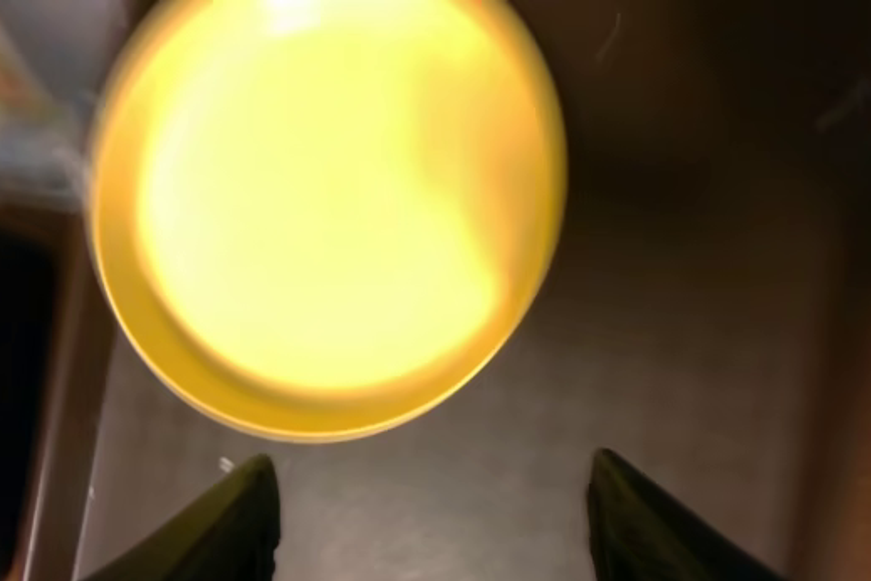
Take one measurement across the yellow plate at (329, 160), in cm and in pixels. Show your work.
Physical size: about 18.5 cm
Edges: (89, 220), (559, 220)
Apparent size = 559 - 89 = 470 px
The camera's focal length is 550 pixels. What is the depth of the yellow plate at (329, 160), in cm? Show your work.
Depth = focal length * physical size / apparent size = 550 * 18.5 / 470 = 21.6 cm
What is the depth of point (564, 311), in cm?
20.5
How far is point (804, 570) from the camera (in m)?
0.189
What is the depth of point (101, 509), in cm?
23.7
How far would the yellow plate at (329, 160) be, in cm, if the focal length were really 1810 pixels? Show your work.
Depth = focal length * physical size / apparent size = 1810 * 18.5 / 470 = 71.2 cm
